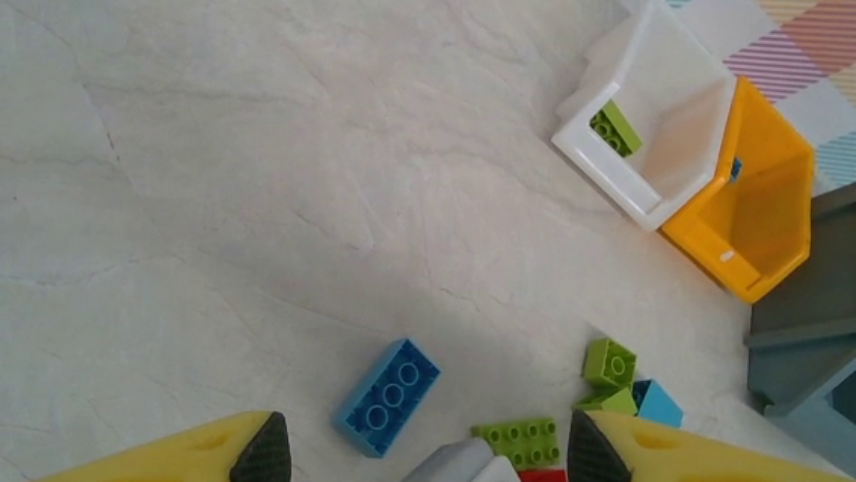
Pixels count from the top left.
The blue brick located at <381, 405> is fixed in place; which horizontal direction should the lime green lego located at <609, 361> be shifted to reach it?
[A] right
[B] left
[B]
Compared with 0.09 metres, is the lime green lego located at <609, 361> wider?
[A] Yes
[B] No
[B]
